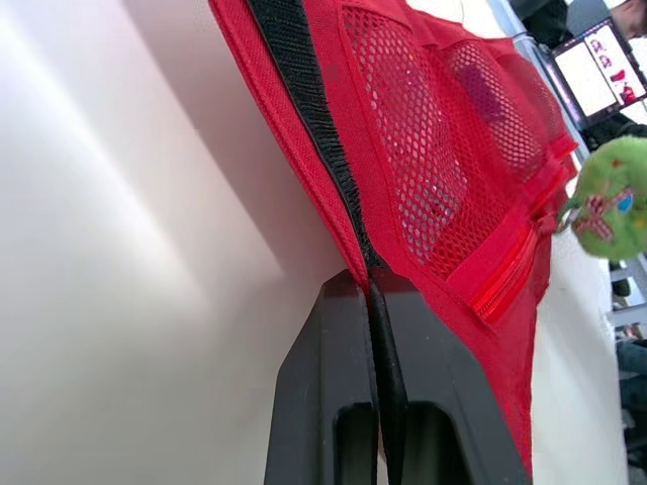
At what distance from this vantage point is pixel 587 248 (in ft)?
0.788

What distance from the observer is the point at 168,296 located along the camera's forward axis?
0.083 m

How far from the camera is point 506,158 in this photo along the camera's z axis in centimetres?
21.4

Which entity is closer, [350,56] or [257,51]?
[257,51]

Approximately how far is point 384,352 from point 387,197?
0.207 ft

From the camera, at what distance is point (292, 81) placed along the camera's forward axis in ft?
0.310

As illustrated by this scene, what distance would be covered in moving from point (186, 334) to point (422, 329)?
0.047 metres

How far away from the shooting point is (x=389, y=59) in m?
0.147

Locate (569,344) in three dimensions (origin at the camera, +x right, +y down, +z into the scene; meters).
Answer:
(0.160, 0.066, 0.258)

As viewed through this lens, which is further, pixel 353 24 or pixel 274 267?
pixel 353 24

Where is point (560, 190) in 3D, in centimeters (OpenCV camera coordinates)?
(14.0, -3.1, 23.5)

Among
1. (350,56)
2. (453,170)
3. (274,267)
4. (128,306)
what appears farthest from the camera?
(453,170)

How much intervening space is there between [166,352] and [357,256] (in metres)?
0.044

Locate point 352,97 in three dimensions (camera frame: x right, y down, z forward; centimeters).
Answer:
(0.8, -4.5, 12.3)

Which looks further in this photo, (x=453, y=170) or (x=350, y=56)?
(x=453, y=170)

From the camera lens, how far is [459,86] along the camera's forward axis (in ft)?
0.705

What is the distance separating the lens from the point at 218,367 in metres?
0.083

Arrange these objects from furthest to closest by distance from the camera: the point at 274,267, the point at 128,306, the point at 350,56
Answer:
the point at 350,56 > the point at 274,267 > the point at 128,306

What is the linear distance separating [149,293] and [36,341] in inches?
0.79

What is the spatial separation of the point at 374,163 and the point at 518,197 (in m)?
0.117

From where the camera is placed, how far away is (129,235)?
82 millimetres

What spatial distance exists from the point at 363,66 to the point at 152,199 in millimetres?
85

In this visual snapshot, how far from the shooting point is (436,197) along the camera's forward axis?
141mm
